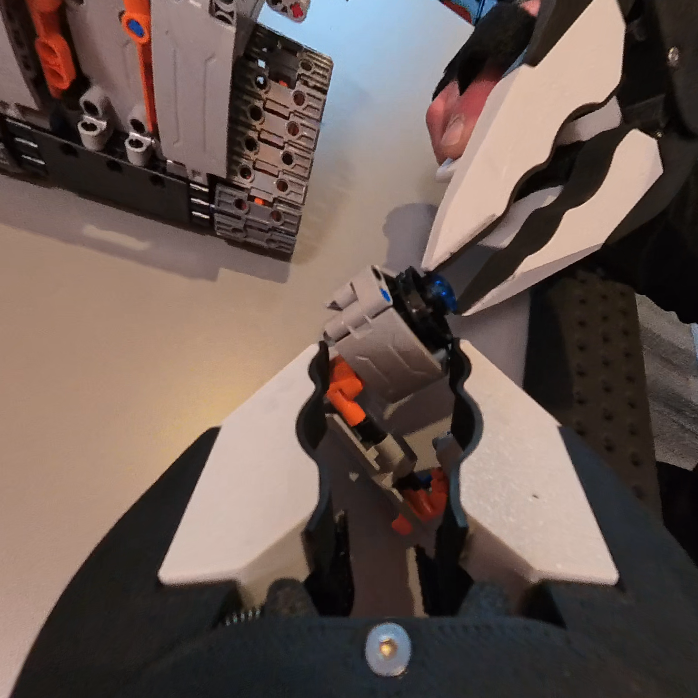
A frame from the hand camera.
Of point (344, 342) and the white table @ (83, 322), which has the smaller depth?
Point (344, 342).
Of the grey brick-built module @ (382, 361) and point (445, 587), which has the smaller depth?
The grey brick-built module @ (382, 361).
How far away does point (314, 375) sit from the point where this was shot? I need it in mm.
116mm.
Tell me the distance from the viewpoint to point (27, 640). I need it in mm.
124mm.
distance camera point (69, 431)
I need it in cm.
15.6cm.
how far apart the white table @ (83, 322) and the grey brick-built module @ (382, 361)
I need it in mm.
134mm.
